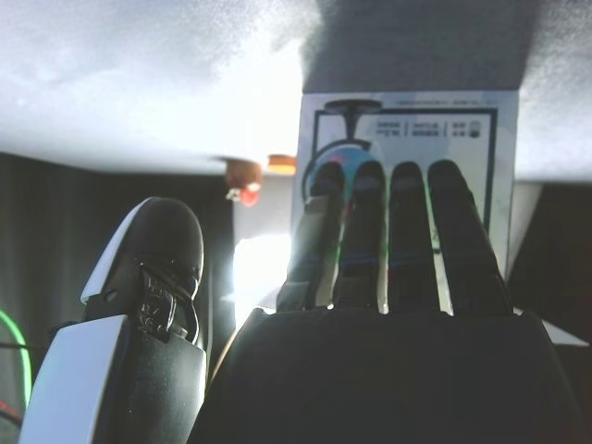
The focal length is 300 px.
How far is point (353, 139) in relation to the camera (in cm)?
22.7

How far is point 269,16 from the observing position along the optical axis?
0.151m

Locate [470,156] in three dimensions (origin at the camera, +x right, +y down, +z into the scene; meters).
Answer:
(0.112, -0.052, 0.214)

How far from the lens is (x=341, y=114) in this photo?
231mm

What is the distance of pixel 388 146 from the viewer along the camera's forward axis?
22.3 cm

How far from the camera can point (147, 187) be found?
2.504 ft

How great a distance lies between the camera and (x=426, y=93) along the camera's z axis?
22.1 centimetres

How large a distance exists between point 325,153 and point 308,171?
0.019 metres

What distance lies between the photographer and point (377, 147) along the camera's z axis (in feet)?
0.734

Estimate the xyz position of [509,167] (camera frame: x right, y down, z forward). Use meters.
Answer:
(0.138, -0.044, 0.211)

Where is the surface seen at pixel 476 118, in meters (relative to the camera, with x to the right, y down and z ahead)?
(0.117, -0.080, 0.215)

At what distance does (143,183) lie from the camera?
2.497ft

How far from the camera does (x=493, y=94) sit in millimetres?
214
